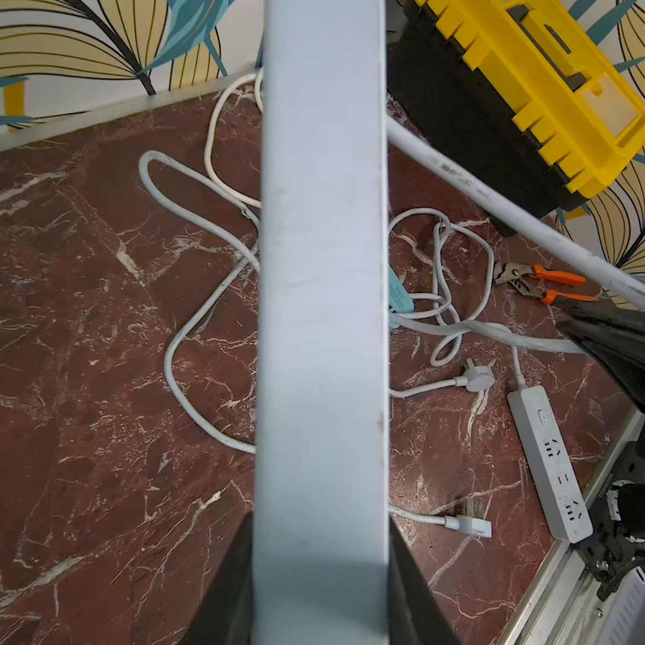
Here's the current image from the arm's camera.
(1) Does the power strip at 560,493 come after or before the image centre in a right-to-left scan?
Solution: Before.
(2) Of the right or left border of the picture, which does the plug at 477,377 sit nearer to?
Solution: Right.
